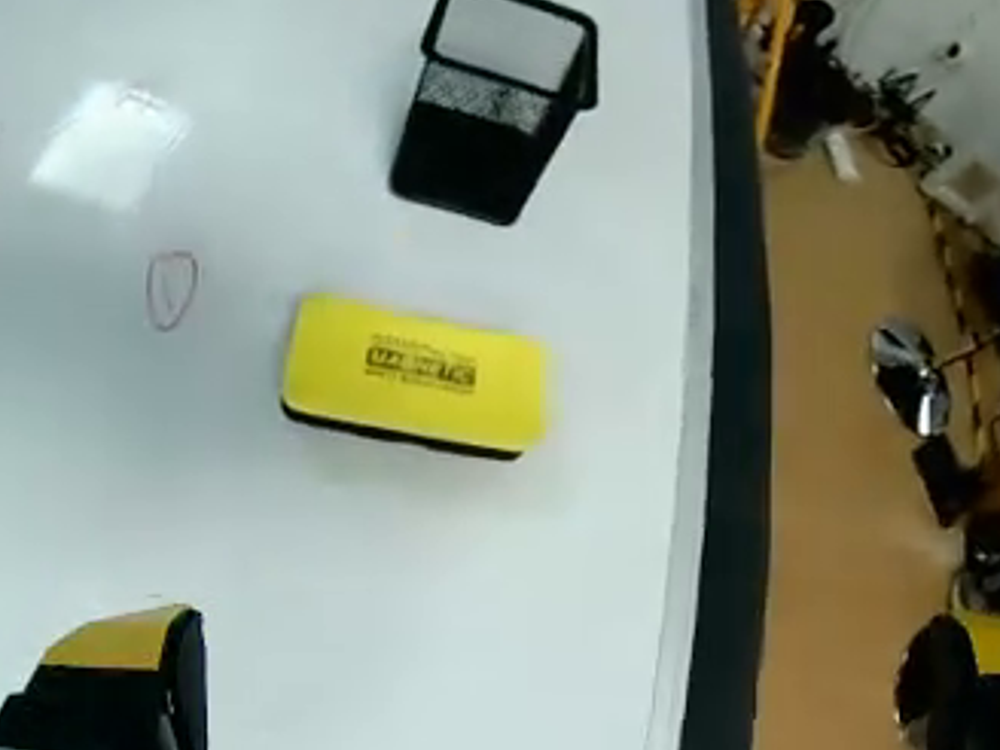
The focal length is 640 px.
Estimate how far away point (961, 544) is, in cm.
151.6
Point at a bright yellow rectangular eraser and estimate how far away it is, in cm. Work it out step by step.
Location: (373, 373)
Opposite edges: (287, 353), (545, 404)
Size in the image = sqrt((545 - 287)^2 + (404 - 353)^2) = 263 px
True size ≈ 10.8 cm
Depth = focal length * true size / size in the image = 640 * 10.8 / 263 = 26.3 cm
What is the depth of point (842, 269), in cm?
179.4
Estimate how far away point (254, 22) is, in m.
0.335
